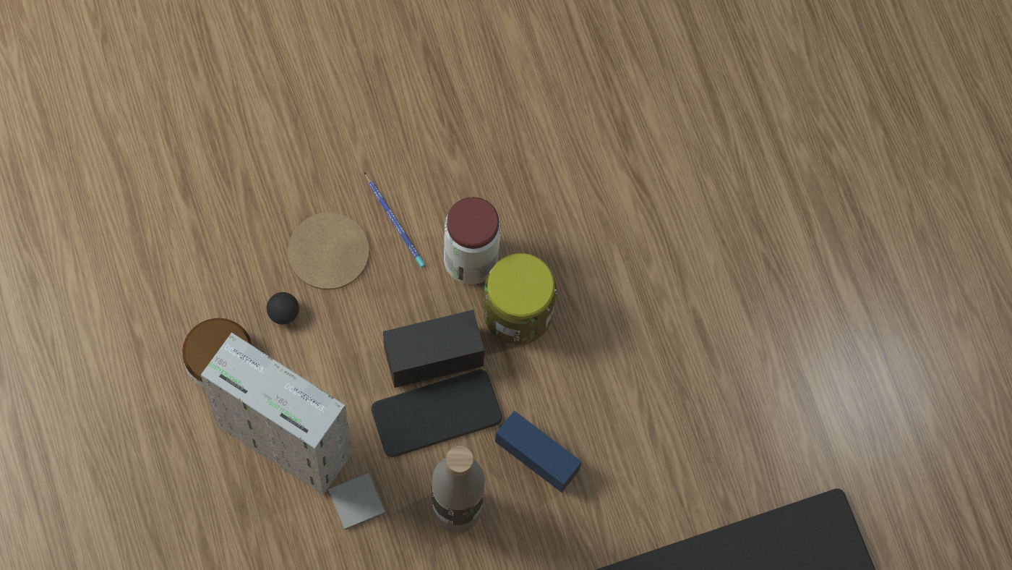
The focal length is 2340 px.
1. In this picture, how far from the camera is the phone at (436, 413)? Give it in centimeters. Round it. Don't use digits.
two hundred eighty-four centimetres
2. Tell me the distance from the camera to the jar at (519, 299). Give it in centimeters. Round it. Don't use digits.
two hundred seventy-eight centimetres
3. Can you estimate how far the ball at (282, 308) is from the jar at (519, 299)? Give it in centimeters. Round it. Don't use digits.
twenty-nine centimetres
